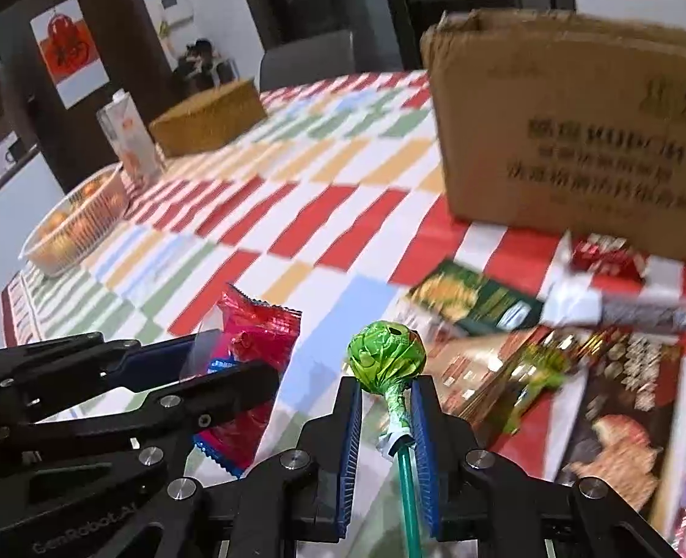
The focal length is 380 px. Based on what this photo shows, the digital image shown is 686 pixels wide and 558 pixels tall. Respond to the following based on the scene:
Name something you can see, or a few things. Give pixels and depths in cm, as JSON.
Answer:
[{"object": "dark cookie bag", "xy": [619, 403], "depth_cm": 13.7}, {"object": "green lollipop", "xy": [387, 357], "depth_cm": 11.1}, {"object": "green biscuit pack", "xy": [472, 302], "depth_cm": 21.5}, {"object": "red candy", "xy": [606, 256], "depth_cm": 19.9}, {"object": "carton", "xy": [126, 143], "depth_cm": 61.1}, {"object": "fruit basket", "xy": [74, 226], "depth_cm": 50.5}]

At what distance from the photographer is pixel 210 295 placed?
1.069 ft

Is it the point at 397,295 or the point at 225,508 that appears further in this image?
the point at 397,295

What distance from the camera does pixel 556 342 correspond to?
170mm

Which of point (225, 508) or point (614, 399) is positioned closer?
point (225, 508)

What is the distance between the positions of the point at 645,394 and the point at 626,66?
0.566 feet

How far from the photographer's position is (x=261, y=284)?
1.025 feet

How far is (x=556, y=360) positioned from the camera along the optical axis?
0.17 metres

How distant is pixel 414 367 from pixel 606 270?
180 mm

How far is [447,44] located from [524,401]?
0.21 meters

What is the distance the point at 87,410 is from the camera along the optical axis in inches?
10.43

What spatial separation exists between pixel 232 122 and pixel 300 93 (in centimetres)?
21.5

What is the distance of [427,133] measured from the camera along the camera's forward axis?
43.4cm

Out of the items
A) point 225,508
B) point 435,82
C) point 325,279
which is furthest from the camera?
point 325,279

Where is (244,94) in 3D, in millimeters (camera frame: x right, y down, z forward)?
(-202, -360, 663)

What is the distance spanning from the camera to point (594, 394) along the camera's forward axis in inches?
5.76

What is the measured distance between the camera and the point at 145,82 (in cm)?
183.0

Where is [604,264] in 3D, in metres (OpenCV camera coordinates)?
(0.169, -0.010, 0.203)
